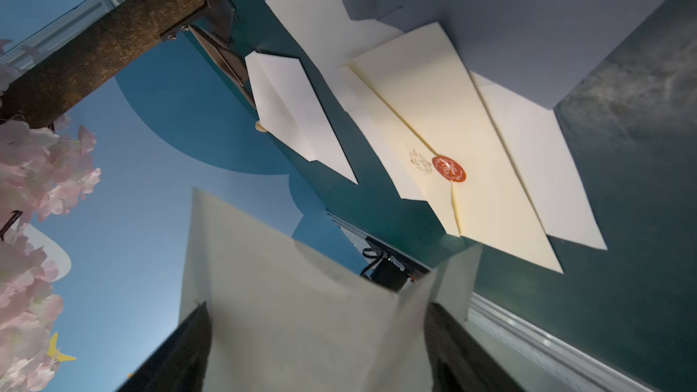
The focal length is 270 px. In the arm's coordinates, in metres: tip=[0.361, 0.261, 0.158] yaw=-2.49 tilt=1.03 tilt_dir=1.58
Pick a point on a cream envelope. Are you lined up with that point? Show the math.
Cream envelope: pixel (413, 71)
Going straight down, the gripper lands at: (535, 60)
Error right in the image: about -0.050 m
Error up in the image: about -0.050 m
Image right, in the arm's axes = (cos(yaw), sin(yaw)) = (cos(-2.49), sin(-2.49)) = (-0.795, -0.606)
Image up, in the arm's axes = (-sin(yaw), cos(yaw)) = (0.606, -0.795)
Move = error right * image right + error up * image up = -0.050 * (-0.795, -0.606) + (-0.050) * (0.606, -0.795) = (0.009, 0.070) m
New position = tip + move = (0.361, 0.261) + (0.009, 0.070) = (0.370, 0.331) m
Length of the move = sqrt(0.009^2 + 0.070^2) = 0.071 m
Lined up (within 0.02 m)? 0.071 >= 0.02, so no
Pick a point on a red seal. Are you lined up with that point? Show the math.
Red seal: pixel (448, 168)
Going straight down, the gripper lands at: (535, 60)
Error right in the image: about 0.013 m (measured in the arm's xy plane; from this camera angle, the point appears left of the landing spot)
Error up in the image: about -0.115 m
Image right, in the arm's axes = (cos(yaw), sin(yaw)) = (cos(-2.49), sin(-2.49)) = (-0.795, -0.606)
Image up, in the arm's axes = (-sin(yaw), cos(yaw)) = (0.606, -0.795)
Move = error right * image right + error up * image up = 0.013 * (-0.795, -0.606) + (-0.115) * (0.606, -0.795) = (-0.080, 0.084) m
New position = tip + move = (0.361, 0.261) + (-0.080, 0.084) = (0.281, 0.345) m
Length of the move = sqrt((-0.080)^2 + 0.084^2) = 0.116 m
Lined up (within 0.02 m)? 0.116 >= 0.02, so no
